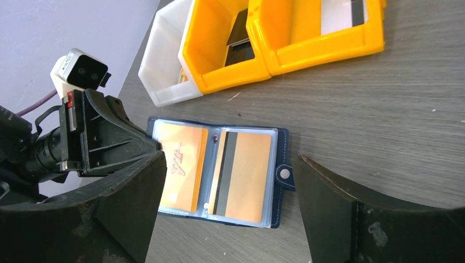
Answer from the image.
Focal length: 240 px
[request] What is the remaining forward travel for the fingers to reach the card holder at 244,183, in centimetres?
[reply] roughly 2.3cm
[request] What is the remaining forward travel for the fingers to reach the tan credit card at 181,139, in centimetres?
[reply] roughly 6.7cm
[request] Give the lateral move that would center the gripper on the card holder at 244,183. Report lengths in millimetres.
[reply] right by 13mm
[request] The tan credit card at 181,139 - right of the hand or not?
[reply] no
